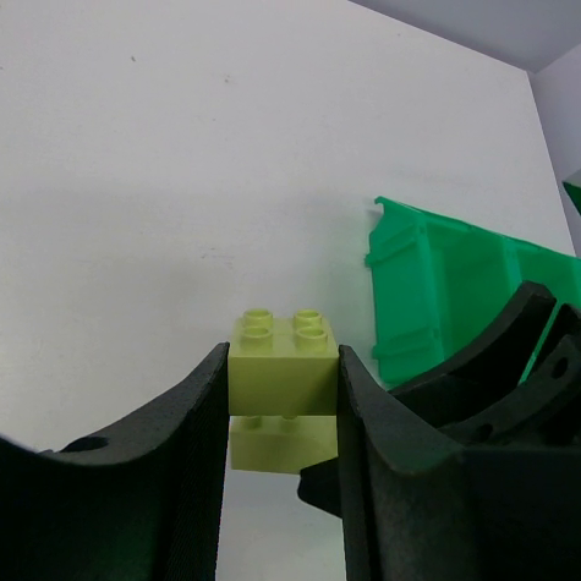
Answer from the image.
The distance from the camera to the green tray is 507 mm.
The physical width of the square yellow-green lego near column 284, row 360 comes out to 30 mm.
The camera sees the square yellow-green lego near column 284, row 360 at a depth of 131 mm.
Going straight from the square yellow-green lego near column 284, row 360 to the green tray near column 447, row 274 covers 410 mm.
